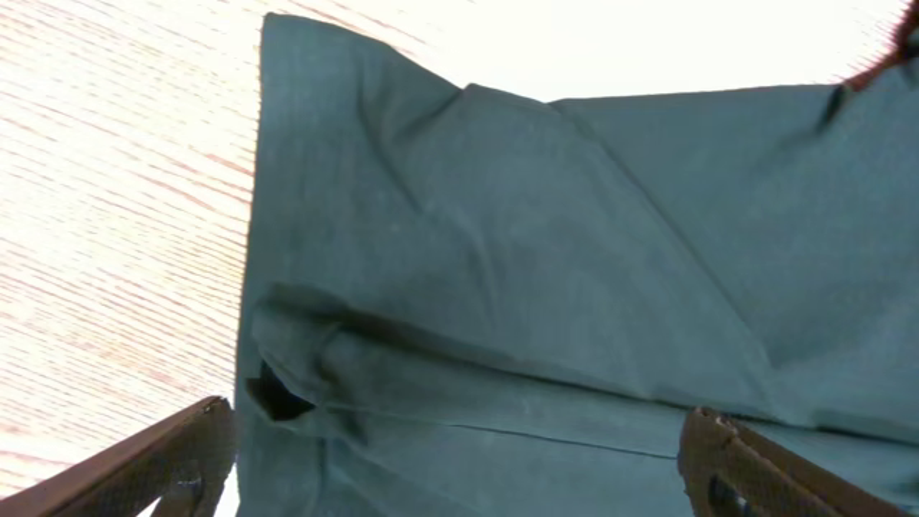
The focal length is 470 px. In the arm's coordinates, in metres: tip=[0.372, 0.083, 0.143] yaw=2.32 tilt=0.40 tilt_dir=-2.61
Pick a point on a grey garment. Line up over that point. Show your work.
Grey garment: pixel (553, 272)
Spot straight below the gripper: (433, 306)
Gap right in the picture ~ 0.063 m
Gap up in the picture ~ 0.018 m
Picture right, in the arm's axes = (cos(yaw), sin(yaw)) = (cos(2.32), sin(2.32)) = (-0.681, 0.732)
Picture up, in the arm's axes = (-sin(yaw), cos(yaw)) = (-0.732, -0.681)
Move = gap right * picture right + gap up * picture up = 0.063 * (-0.681, 0.732) + 0.018 * (-0.732, -0.681) = (-0.056, 0.034) m
New position = tip + move = (0.372, 0.083) + (-0.056, 0.034) = (0.316, 0.117) m
Length of the move = sqrt((-0.056)**2 + 0.034**2) = 0.066 m
Lined up already (within 0.02 m)? 0.066 >= 0.02, so no
